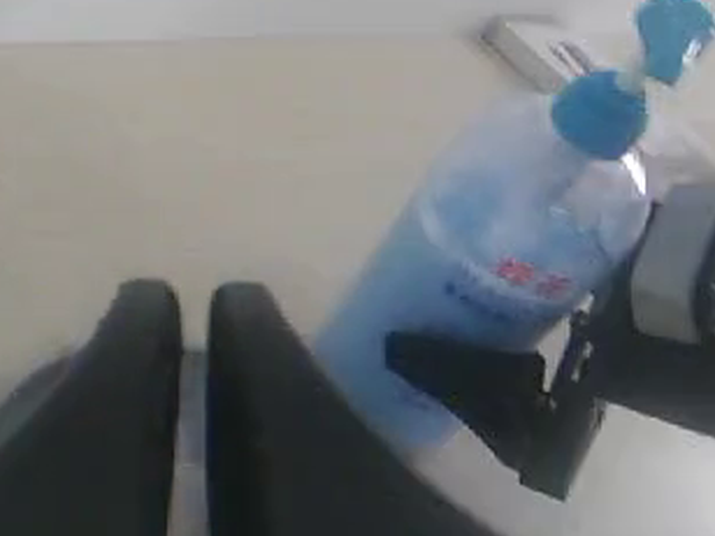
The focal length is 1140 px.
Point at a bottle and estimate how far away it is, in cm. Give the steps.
Location: (530, 207)
Opposite edges: (459, 137), (602, 280)
Apparent size = √((602 − 459)² + (280 − 137)²) = 202 px
True size ≈ 8.5 cm
Depth = focal length × true size / apparent size = 1140 × 8.5 / 202 = 48.0 cm
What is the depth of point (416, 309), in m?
0.50
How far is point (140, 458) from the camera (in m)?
0.08
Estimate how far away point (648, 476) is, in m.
0.61
